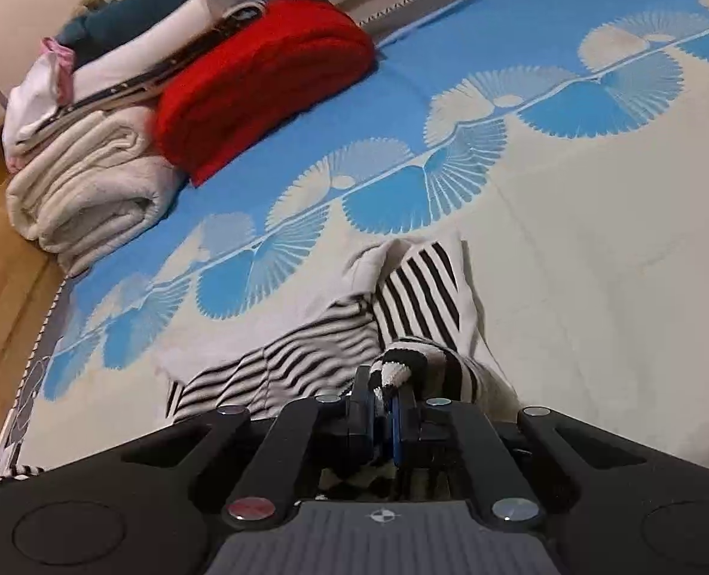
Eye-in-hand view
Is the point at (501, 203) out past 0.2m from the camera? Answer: Yes
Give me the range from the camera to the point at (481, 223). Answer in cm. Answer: About 49.9cm
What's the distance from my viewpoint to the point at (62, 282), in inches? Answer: About 52.0in
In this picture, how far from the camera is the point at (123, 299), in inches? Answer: About 37.2in
